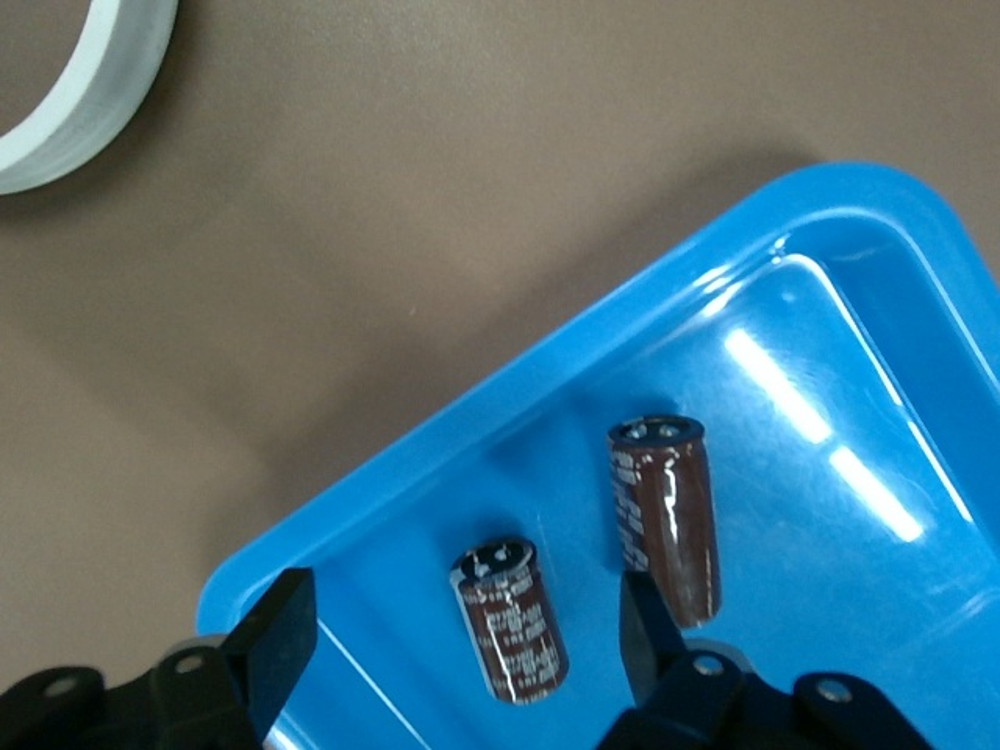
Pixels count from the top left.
longest dimension the shorter capacitor at (x=511, y=622)
(in meters) approximately 0.053 metres
To pick up the shorter capacitor at (x=511, y=622), how wide is it across? (in meters) approximately 0.027 metres
